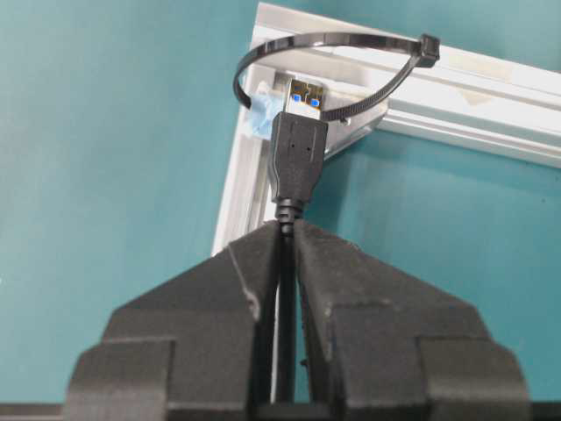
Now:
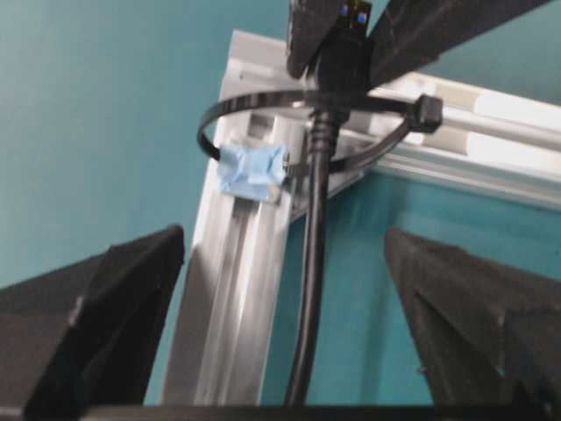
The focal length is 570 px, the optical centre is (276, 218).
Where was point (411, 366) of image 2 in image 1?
hidden
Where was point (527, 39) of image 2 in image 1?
[513, 16]
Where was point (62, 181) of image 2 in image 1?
[107, 135]
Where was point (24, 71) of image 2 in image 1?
[71, 42]
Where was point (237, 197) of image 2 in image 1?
[264, 141]
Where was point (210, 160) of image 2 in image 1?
[242, 108]
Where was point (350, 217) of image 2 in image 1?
[359, 168]
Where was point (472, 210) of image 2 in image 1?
[466, 162]
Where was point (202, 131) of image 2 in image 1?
[237, 78]
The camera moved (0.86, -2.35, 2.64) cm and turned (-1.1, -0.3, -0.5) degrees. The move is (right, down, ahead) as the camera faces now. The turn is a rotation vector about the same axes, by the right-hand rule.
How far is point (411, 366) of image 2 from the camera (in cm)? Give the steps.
In image 1: hidden, so can't triangulate
Depth by eye ≈ 18.7 cm
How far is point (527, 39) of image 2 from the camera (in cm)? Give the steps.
In image 1: (513, 16)
Lens distortion: small
Corrected for the turn = (513, 16) rotated by (1.1, 0.3, 0.5) degrees = (520, 5)
Shift in y = 5 - 39 = -34 px
Pixels from centre = 5 - 218 = -213 px
Depth = (focal length * move down - pixels from centre * move ahead) / shift = (570 * (-2.35) - (-213) * 2.64) / (-34) = (-1339.5 - (-562.32)) / (-34) = -777.18 / (-34) = 22.9 cm
